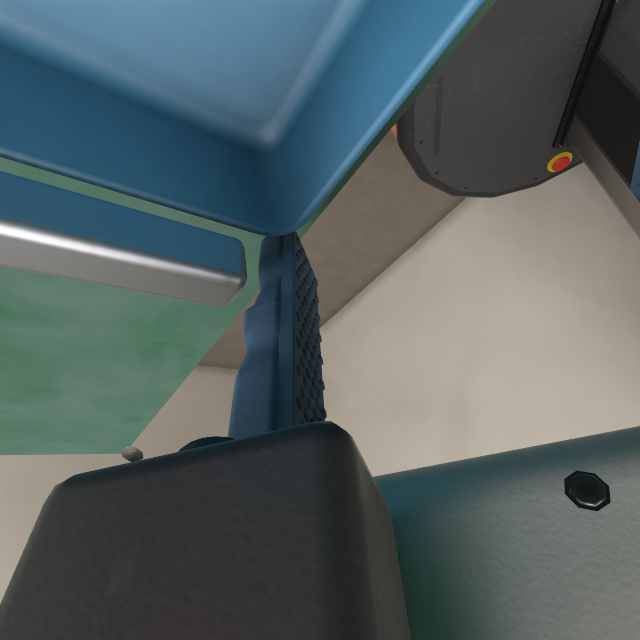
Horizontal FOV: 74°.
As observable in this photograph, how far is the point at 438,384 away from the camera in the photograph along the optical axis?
122.6cm

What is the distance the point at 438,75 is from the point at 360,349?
3.330 ft

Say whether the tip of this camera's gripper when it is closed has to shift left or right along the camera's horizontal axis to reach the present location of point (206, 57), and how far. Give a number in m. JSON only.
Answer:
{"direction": "left", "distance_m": 0.025}

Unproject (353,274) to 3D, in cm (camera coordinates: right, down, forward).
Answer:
(11.9, -16.1, 149.2)

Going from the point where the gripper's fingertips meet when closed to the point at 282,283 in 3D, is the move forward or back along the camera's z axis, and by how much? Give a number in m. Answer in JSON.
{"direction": "back", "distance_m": 0.026}

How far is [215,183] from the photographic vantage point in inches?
4.39

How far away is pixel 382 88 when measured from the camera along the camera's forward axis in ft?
0.296

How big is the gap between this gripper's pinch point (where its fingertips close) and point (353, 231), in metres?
1.193

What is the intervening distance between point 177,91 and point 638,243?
1.025 metres

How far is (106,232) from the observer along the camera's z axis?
85 mm

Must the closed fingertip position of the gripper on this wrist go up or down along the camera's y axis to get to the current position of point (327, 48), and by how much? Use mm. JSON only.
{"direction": "up", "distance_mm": 49}

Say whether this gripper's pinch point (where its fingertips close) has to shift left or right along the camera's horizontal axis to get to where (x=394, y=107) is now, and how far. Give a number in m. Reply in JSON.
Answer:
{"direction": "right", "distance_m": 0.019}

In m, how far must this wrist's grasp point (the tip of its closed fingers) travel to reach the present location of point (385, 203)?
1.142

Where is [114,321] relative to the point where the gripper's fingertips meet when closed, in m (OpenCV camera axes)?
(-0.097, 0.022, 0.072)

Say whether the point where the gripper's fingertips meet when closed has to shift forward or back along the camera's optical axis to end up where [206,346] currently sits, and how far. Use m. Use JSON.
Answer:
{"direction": "forward", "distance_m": 0.109}

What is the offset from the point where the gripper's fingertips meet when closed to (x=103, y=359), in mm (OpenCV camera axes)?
(-118, 44, 102)

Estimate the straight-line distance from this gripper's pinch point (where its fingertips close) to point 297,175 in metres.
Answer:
0.026

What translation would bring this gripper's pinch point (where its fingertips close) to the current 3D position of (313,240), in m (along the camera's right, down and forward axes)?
(-0.016, -0.224, 1.166)

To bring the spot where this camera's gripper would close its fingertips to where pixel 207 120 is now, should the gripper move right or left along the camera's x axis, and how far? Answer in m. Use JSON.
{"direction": "left", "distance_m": 0.029}

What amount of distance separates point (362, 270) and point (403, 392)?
1.458ft
